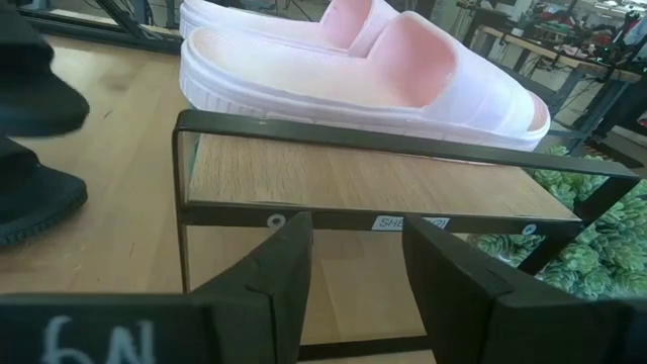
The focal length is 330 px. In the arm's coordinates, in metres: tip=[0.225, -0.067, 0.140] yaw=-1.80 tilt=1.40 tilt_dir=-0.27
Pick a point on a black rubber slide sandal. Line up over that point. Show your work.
Black rubber slide sandal: at (43, 193)
Going straight down, the gripper lands: below the picture
Error right in the picture ≈ -0.218 m
Error up in the picture ≈ 0.141 m
Picture right, in the arm's axes = (cos(yaw), sin(yaw)) = (cos(-1.80), sin(-1.80)) = (-0.227, -0.974)
Picture up, in the arm's axes = (-sin(yaw), cos(yaw)) = (0.974, -0.227)
Move = error right × picture right + error up × picture up = -0.218 × (-0.227, -0.974) + 0.141 × (0.974, -0.227) = (0.187, 0.180) m
Target = tip + move = (0.225, -0.067) + (0.187, 0.180) = (0.412, 0.113) m
Distance to move = √(0.187² + 0.180²) = 0.260 m
Lined up already (within 0.02 m)? 0.260 ≥ 0.02, so no
